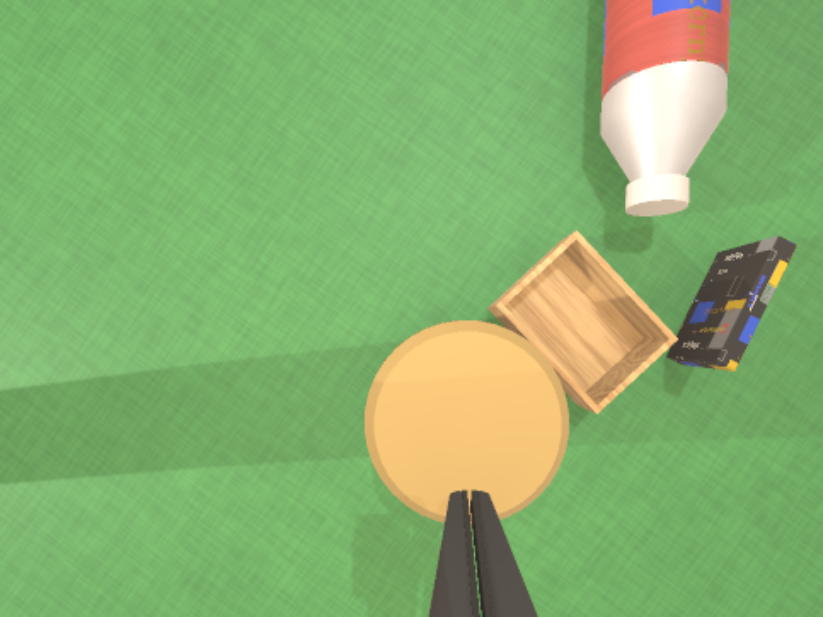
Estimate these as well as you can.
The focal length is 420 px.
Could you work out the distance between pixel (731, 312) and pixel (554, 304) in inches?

3.5

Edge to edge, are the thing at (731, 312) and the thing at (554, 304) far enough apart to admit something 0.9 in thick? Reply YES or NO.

NO

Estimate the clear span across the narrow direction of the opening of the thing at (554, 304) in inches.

2.1

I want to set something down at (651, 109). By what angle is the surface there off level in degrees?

45

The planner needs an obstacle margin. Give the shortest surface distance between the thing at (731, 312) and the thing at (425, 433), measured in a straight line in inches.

3.8

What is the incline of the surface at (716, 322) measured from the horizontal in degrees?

90

